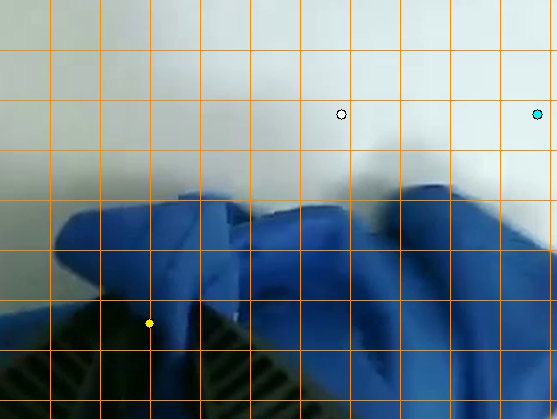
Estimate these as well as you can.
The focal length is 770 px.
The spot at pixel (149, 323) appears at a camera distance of 0.127 meters.
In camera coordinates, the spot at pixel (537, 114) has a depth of 0.192 meters.
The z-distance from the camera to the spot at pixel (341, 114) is 0.183 meters.
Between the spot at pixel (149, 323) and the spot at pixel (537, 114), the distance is 0.113 meters.
